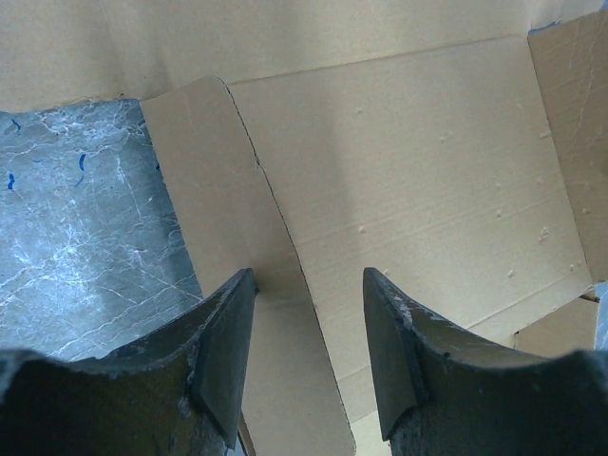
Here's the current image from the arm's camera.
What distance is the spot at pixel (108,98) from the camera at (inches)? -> It's roughly 6.2 inches from the lens.
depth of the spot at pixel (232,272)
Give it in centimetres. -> It's roughly 16.4 centimetres from the lens.
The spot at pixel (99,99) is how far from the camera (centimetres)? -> Depth: 15.7 centimetres.
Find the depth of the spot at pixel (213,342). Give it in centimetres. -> Depth: 8.4 centimetres.
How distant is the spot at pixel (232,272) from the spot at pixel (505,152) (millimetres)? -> About 184 millimetres, straight-line.
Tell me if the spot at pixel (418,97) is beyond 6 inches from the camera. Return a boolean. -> True
